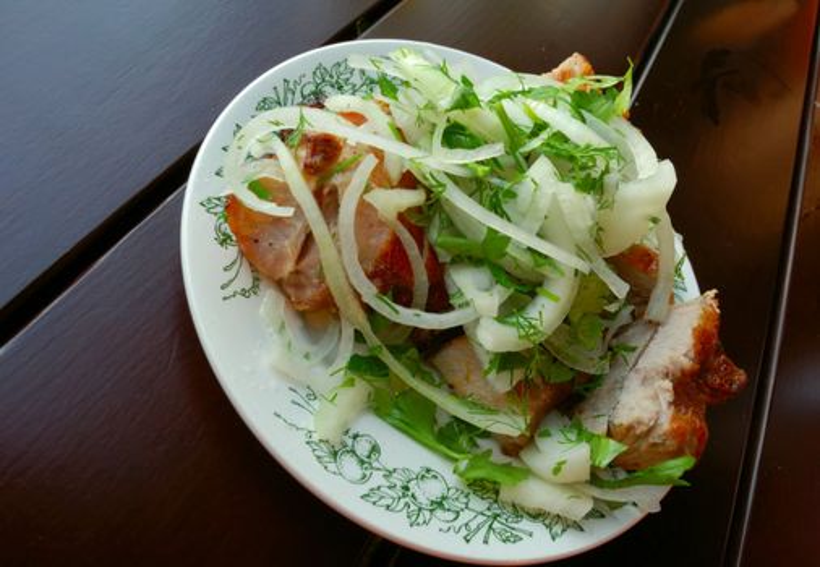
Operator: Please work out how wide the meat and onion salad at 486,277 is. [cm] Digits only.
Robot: 17.3
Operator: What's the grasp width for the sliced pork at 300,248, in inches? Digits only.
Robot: 3.3
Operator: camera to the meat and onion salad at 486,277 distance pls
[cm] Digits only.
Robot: 39.8
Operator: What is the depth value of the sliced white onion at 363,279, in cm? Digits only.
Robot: 38.9
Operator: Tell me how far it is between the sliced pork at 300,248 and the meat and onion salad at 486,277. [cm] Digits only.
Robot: 7.0
